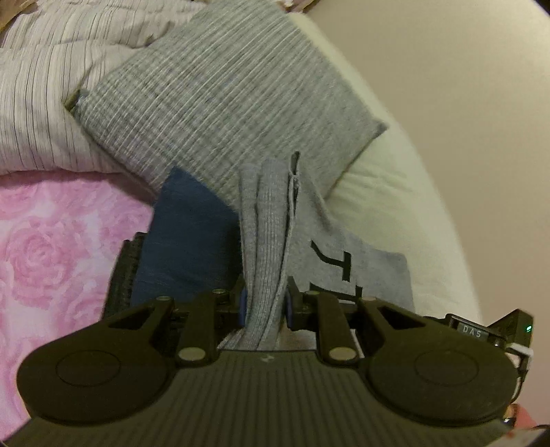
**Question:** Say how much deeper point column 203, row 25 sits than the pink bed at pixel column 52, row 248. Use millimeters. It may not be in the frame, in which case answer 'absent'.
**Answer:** Approximately 35 mm

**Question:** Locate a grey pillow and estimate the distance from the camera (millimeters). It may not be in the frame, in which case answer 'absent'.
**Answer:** column 220, row 103, 291 mm

